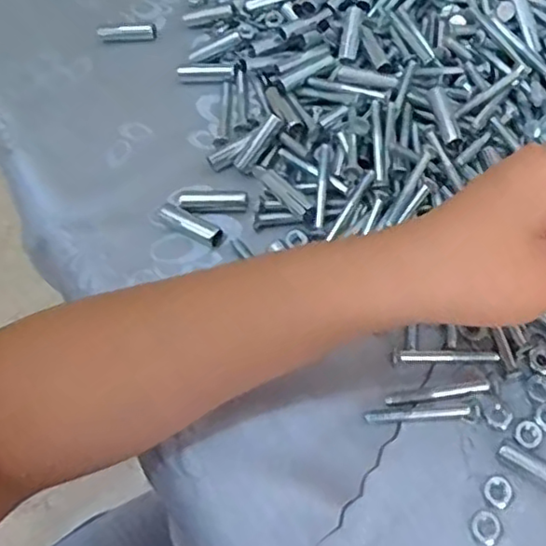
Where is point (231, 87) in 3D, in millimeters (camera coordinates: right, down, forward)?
(-28, -127, 430)

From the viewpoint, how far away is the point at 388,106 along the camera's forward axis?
0.373 meters

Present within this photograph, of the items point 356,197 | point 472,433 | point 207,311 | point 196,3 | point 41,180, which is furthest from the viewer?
point 196,3

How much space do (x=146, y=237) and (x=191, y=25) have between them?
0.176 meters

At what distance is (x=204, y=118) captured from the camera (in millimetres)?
427

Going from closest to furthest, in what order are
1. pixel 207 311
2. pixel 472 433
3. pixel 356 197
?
pixel 207 311
pixel 472 433
pixel 356 197

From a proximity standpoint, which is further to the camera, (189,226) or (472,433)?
(189,226)

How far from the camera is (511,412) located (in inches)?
12.32

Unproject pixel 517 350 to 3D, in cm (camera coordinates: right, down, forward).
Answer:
(12.6, 4.0, 32.5)

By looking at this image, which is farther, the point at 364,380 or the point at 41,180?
the point at 41,180

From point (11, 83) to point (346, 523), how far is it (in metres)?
0.365

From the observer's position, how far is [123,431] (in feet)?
0.999

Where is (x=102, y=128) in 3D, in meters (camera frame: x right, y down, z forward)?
(-0.111, -0.097, 0.430)

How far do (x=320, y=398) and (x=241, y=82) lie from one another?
8.60 inches

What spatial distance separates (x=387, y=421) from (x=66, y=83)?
12.43 inches

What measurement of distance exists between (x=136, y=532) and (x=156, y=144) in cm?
27.4

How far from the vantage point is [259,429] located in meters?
0.329

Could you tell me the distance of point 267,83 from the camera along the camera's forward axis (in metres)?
0.419

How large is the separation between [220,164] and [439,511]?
9.03 inches

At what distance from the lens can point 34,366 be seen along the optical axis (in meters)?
0.307

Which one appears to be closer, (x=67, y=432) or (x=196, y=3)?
(x=67, y=432)

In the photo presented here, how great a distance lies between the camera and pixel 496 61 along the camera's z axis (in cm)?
38.6

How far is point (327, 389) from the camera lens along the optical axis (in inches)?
13.12
